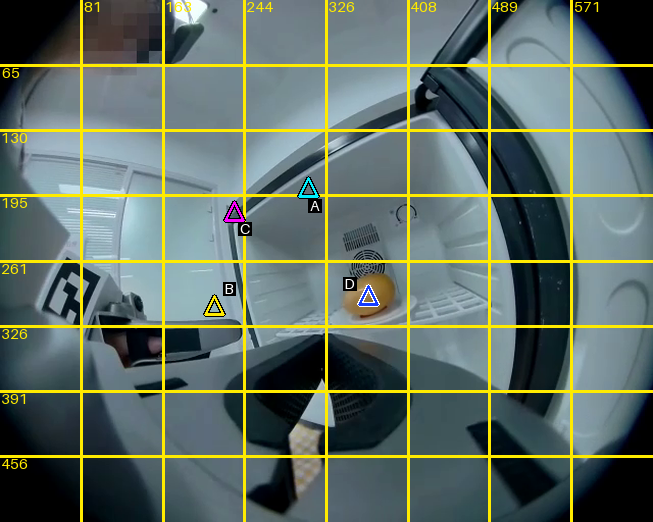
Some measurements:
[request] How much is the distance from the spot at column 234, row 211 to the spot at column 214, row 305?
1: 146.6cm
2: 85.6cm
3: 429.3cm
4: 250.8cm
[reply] 1
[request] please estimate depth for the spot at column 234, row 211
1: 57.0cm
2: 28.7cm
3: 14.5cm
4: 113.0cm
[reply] 2
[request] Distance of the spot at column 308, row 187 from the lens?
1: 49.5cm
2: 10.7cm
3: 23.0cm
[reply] 3
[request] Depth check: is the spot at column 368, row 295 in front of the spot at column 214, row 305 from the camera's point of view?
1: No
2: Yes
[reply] 2
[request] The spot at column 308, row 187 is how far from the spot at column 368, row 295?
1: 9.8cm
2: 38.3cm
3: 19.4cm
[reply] 3
